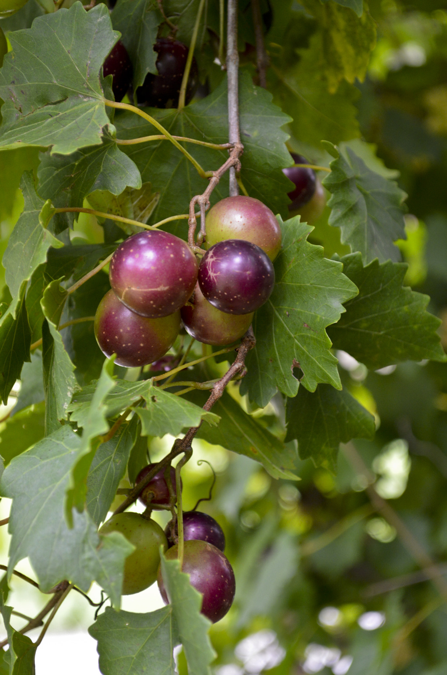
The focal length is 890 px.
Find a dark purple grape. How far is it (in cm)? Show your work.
Pixel: (153, 273)
Edge pixels: (108, 273), (196, 272)
Size in pixels = sqrt((196 - 108)**2 + (273 - 272)**2) = 88 px
True size ~ 2.4 cm
Distance from the camera = focal length * true size / size in pixels = 890 * 2.4 / 88 = 24.3 cm
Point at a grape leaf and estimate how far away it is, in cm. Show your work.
Pixel: (297, 320)
Edge pixels: (264, 405), (312, 228)
Size in pixels = sqrt((312 - 264)**2 + (405 - 228)**2) = 183 px
True size ~ 5.5 cm
Distance from the camera = focal length * true size / size in pixels = 890 * 5.5 / 183 = 26.7 cm
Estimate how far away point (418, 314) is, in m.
0.302
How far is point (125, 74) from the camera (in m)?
0.309
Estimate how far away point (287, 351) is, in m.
0.271
